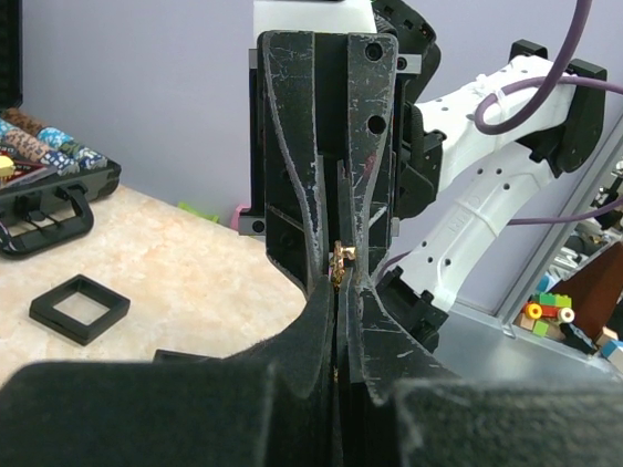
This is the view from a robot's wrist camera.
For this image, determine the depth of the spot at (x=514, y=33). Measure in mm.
683 mm
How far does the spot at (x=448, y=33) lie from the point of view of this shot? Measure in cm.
69.7 cm
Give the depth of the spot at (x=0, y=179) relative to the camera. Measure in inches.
23.8 in
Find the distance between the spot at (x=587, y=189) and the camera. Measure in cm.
72.1 cm
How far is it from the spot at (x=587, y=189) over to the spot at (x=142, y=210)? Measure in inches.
27.6 in
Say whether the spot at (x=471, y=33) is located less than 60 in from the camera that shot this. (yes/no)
yes
